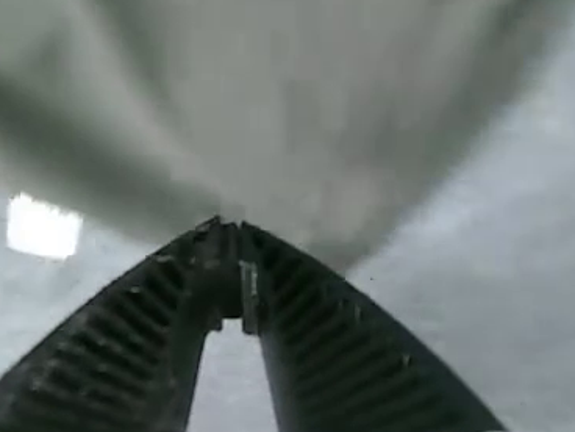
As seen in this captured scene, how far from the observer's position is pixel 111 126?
0.171 m

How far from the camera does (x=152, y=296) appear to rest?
11.0 centimetres

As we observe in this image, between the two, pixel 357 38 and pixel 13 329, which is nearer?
pixel 357 38

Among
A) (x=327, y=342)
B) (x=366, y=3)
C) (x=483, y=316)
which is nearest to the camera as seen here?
(x=327, y=342)

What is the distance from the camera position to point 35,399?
90 millimetres

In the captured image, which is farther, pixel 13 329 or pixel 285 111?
pixel 13 329

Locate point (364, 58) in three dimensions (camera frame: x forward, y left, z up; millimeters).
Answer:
(159, -18, 36)

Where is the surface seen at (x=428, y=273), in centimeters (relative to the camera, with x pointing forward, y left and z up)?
(19.6, -3.8, -1.5)

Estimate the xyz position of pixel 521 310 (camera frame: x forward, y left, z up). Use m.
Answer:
(0.200, -0.064, -0.026)

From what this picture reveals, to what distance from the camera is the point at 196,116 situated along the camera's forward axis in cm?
16.7

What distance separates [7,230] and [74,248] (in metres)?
0.019

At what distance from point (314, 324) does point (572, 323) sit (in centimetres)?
12.1

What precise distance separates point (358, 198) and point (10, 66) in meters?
0.091

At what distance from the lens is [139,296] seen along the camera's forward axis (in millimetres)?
111

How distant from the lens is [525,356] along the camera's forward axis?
0.210 meters

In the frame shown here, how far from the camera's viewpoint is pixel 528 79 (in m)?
0.162

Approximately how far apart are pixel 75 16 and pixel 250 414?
0.450ft

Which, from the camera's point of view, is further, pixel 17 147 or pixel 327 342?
pixel 17 147

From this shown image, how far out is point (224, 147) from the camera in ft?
0.562

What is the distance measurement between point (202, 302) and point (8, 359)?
0.450 feet

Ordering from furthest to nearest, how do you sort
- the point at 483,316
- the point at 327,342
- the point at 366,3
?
1. the point at 483,316
2. the point at 366,3
3. the point at 327,342

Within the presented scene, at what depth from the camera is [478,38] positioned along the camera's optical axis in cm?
15.7
